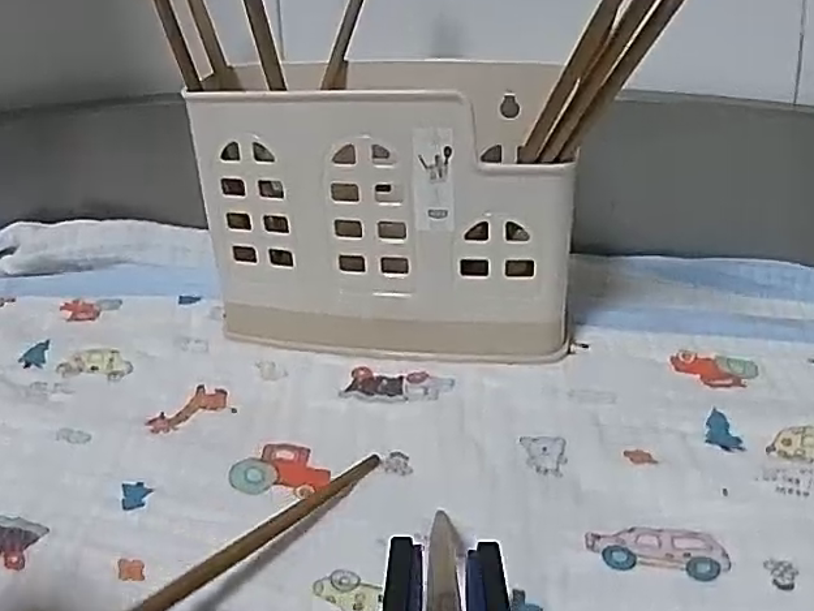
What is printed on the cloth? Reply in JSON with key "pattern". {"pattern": "colorful cartoon vehicles, animals and small shapes on white"}
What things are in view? A cream-colored holder with several sticks in it, a loose stick, a printed cloth, and a gripper with a pointed object between its jaws are in view.
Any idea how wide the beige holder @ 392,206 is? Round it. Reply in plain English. 19 centimeters or so.
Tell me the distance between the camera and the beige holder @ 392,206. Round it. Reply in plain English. Close to 38 centimeters.
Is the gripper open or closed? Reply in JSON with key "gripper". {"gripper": "partly open, with a pointed object between its jaws"}
